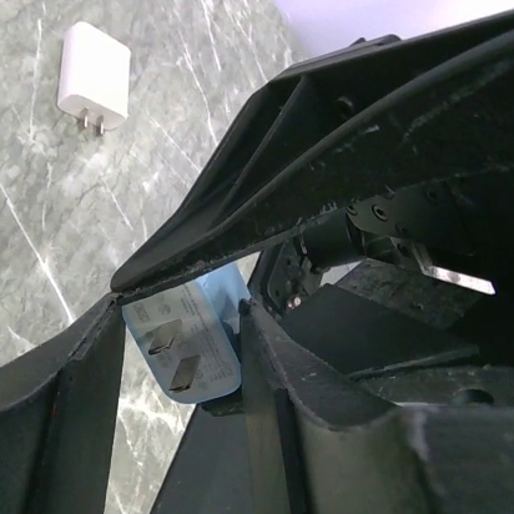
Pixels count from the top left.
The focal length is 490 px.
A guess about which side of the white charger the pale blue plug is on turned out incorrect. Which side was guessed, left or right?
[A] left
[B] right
A
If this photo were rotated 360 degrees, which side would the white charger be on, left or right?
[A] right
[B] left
B
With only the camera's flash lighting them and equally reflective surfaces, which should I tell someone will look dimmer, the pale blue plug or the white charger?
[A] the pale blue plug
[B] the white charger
B
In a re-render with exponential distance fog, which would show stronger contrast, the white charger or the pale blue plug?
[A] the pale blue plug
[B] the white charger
A
